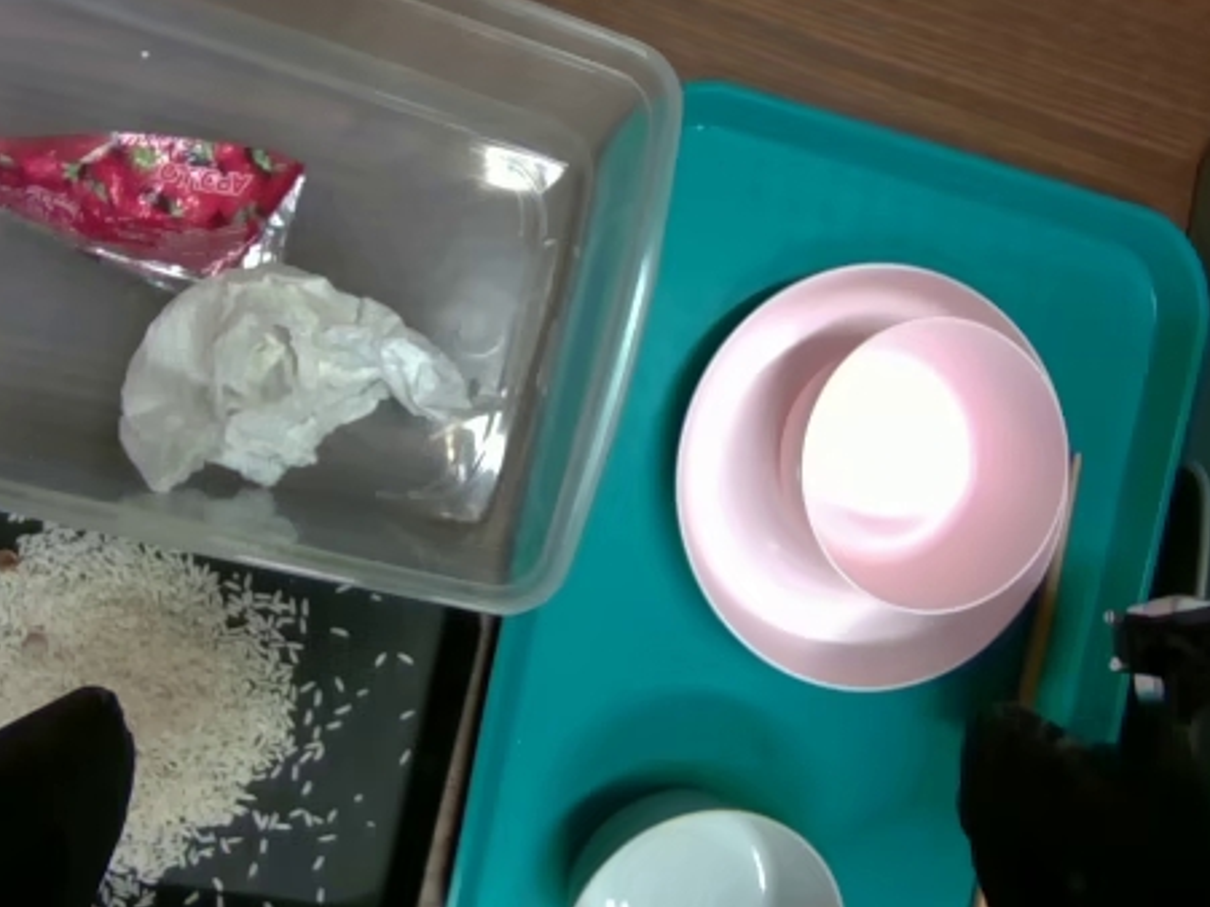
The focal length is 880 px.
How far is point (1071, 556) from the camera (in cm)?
42.1
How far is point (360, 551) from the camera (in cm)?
31.3
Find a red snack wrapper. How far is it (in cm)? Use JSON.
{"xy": [167, 202], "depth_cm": 32.5}
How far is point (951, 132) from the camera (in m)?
0.407
